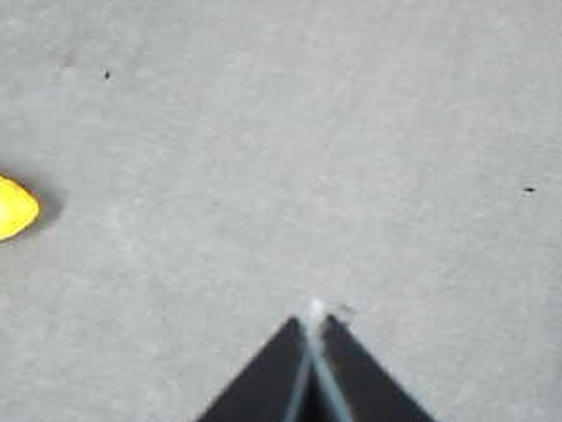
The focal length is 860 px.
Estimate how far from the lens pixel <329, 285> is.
I'd say 0.452 meters.
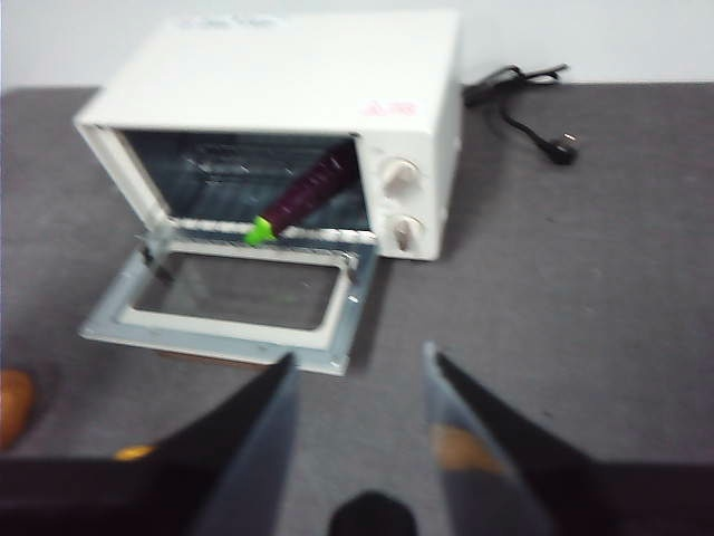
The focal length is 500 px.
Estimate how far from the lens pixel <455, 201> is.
I'd say 0.646 meters.
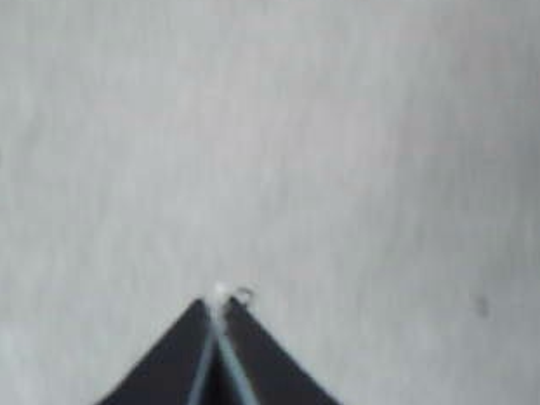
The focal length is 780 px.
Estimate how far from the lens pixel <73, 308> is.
I'd say 0.370 meters.
